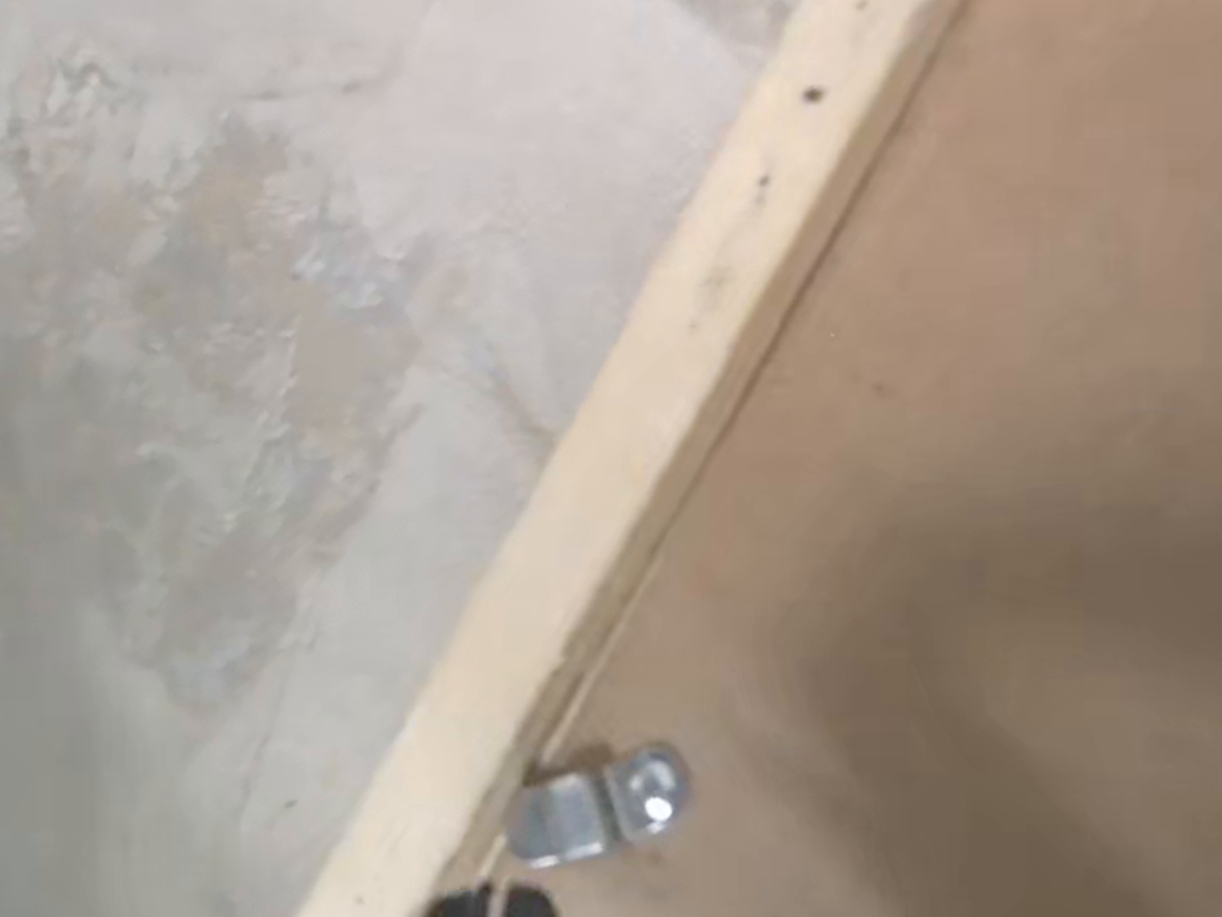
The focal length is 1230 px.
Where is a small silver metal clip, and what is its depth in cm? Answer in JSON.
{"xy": [600, 808], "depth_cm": 14.3}
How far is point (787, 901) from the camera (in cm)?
13.1
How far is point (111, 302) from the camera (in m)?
0.23
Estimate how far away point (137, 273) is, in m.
0.23
